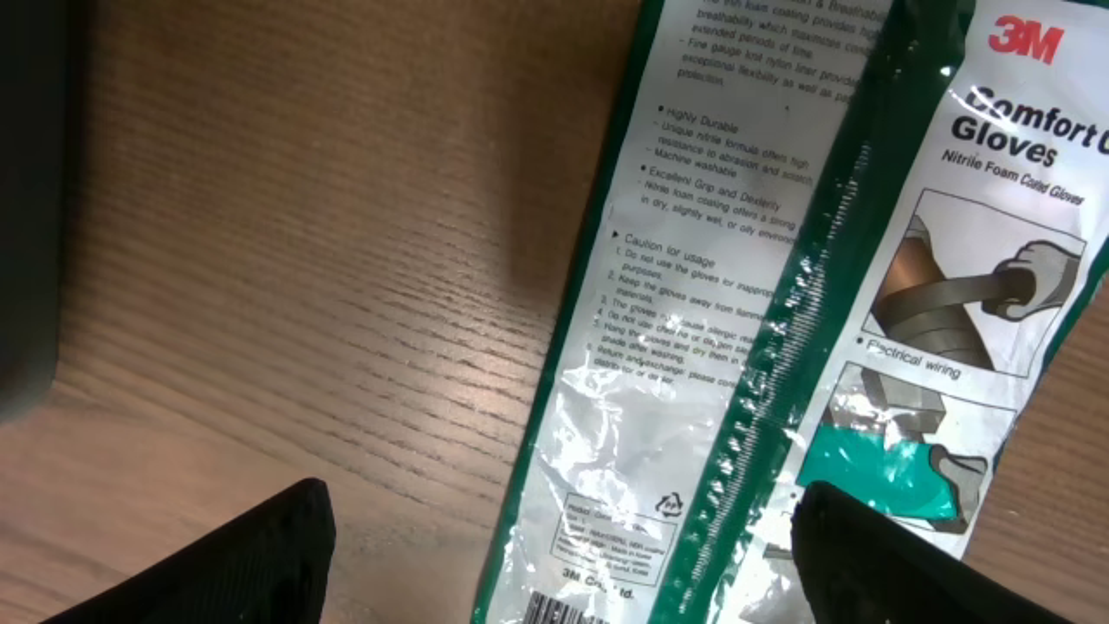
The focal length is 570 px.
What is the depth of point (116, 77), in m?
0.163
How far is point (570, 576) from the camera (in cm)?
17.3
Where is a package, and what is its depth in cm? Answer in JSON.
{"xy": [841, 259], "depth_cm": 14.3}
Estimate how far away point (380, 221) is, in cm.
16.5
